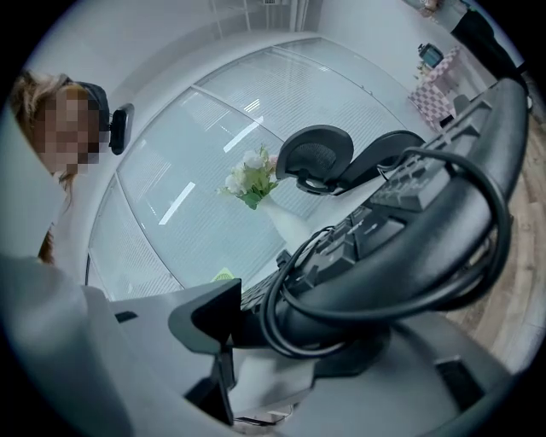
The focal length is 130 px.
1. Say whether the point at (x=349, y=150) sits closer to the lens than the point at (x=183, y=229) does. Reply YES or NO.
YES
2. Now determine: the point at (x=270, y=110) or the point at (x=301, y=139), which is farther from the camera? Use a full sentence.
Of the point at (x=270, y=110) and the point at (x=301, y=139), the camera is farther from the point at (x=270, y=110).
3. the depth at the point at (x=203, y=135)? Use a full sentence.
The point at (x=203, y=135) has a depth from the camera of 695mm.
4. depth of the point at (x=273, y=235)
Use a full sentence.
Relative to the camera, the point at (x=273, y=235) sits at a depth of 674mm.
5. I'm wondering how far the point at (x=349, y=150) is from the point at (x=273, y=235). Use a full sentence.
The estimated distance from the point at (x=349, y=150) to the point at (x=273, y=235) is 526mm.
6. How far does the camera sit from the point at (x=308, y=123)? Use a full sentence.
In camera coordinates, the point at (x=308, y=123) has a depth of 690mm.
7. Work out how far the point at (x=308, y=123) is from the point at (x=183, y=229). Use a full sentence.
In the real scene, the point at (x=308, y=123) and the point at (x=183, y=229) are separated by 997mm, point to point.
8. Q: distance between the point at (x=270, y=110) and the point at (x=301, y=139)? Use a full sentence.
The direct distance between the point at (x=270, y=110) and the point at (x=301, y=139) works out to 693mm.
